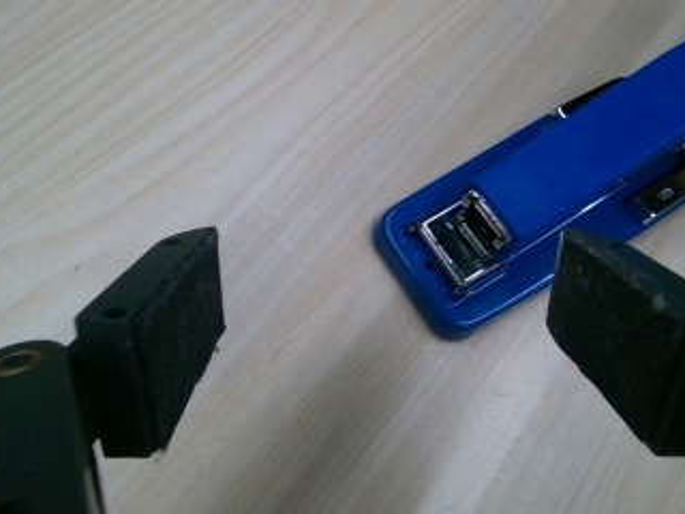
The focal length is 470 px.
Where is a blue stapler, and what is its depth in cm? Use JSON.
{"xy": [609, 163], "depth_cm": 13.3}
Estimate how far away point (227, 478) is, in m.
0.13
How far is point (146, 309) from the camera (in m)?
0.07
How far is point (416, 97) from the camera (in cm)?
18.8
